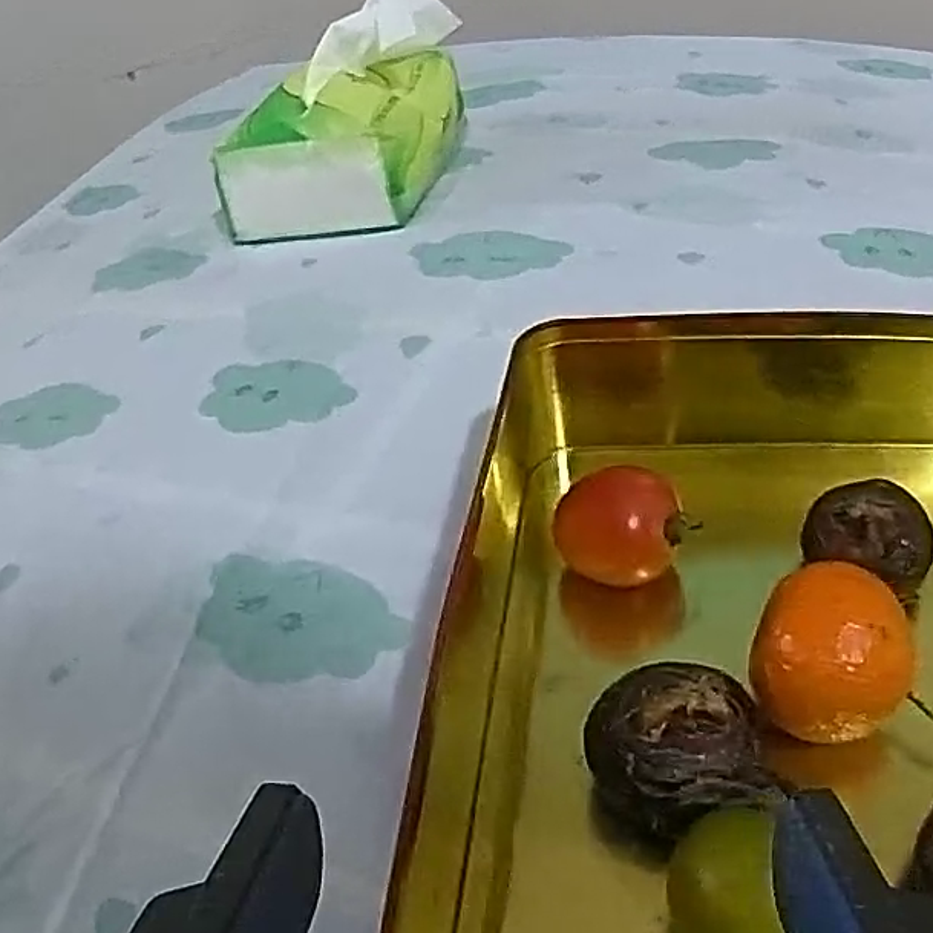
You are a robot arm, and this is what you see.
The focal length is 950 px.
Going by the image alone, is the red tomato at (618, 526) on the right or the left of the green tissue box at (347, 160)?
Right
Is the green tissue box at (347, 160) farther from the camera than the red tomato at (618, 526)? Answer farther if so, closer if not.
Farther
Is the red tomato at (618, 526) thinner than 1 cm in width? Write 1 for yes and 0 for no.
0
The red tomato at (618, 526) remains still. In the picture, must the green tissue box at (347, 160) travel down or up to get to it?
Down
